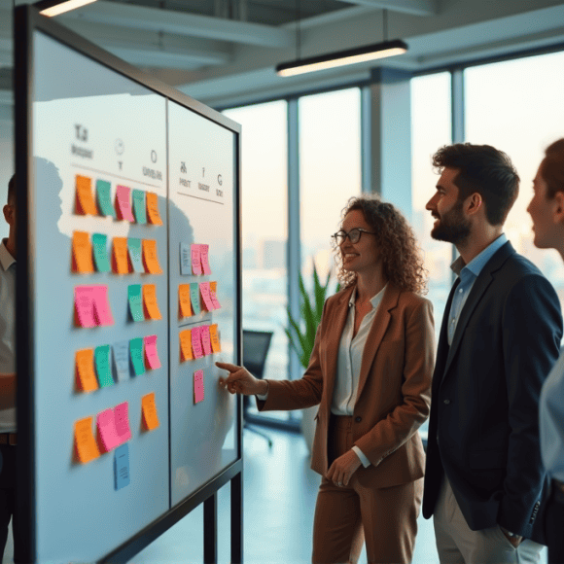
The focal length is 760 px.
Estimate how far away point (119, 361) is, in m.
1.80
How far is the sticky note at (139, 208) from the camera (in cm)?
188.7
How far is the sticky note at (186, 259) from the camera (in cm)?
219.9
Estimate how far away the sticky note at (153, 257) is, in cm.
195.2
